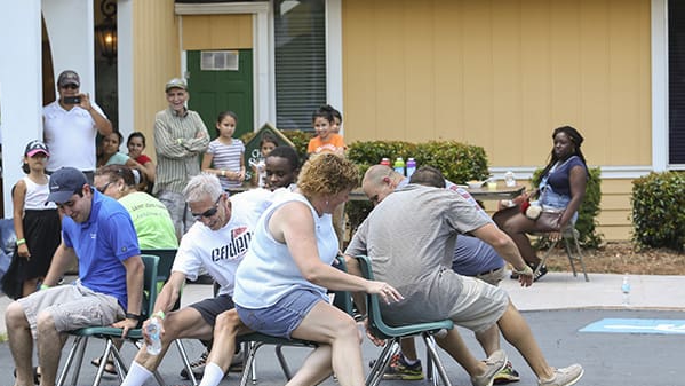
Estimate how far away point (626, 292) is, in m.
11.797
